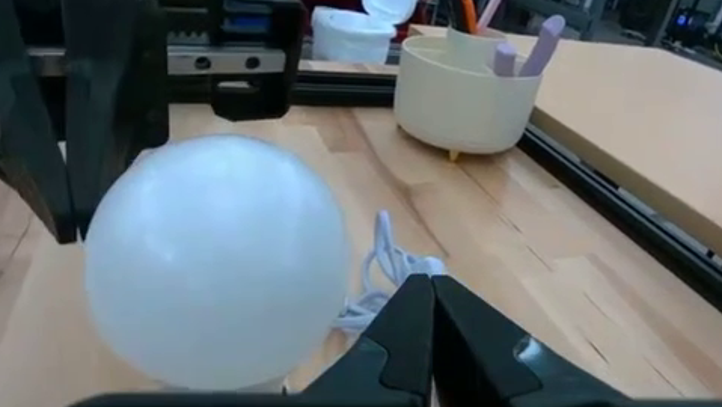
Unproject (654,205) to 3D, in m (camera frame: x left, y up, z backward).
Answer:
(-0.277, -0.002, -0.439)

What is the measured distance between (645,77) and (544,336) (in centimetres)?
73.4

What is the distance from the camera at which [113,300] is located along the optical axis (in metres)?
0.12

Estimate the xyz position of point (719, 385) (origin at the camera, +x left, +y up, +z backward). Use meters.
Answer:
(-0.206, -0.104, -0.266)

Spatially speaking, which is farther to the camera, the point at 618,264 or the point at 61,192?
the point at 618,264

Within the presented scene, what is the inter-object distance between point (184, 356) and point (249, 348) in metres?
0.01

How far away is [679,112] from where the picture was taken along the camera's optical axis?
0.67 m

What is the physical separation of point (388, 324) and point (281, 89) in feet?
0.59

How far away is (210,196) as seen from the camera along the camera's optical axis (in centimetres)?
12.0

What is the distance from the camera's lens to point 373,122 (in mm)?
516

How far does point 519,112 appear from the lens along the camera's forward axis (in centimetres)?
44.9

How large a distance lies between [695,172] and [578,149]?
119 millimetres

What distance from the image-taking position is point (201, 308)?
11.1cm

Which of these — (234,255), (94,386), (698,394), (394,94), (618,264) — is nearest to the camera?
(234,255)

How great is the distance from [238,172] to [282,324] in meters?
0.04

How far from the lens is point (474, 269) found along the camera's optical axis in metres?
0.33

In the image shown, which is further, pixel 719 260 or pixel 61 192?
pixel 719 260

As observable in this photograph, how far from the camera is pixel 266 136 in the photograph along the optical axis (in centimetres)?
45.6

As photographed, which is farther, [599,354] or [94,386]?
[599,354]

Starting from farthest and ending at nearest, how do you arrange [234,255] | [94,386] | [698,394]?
[698,394], [94,386], [234,255]

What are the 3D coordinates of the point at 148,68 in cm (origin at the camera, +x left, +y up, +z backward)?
(7.5, 4.8, -17.3)

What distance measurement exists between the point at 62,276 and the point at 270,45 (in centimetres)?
17.8

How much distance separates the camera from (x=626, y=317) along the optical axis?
305mm
